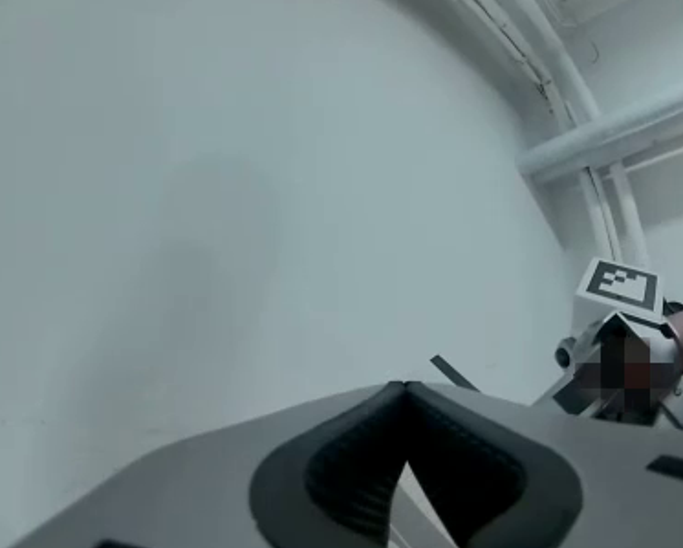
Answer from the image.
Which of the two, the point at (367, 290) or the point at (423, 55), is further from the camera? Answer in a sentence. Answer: The point at (423, 55) is further.
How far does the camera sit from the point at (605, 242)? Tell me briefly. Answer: About 108.1 centimetres from the camera.
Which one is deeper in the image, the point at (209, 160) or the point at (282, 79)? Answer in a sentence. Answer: It would be the point at (282, 79).
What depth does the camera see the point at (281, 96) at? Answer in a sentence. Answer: That's 61.9 centimetres.
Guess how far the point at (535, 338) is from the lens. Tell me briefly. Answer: Around 101.2 centimetres.
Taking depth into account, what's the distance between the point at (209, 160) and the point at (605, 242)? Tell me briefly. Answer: Around 178.6 centimetres.
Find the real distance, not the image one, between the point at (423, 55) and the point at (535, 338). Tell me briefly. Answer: 135.5 centimetres or so.
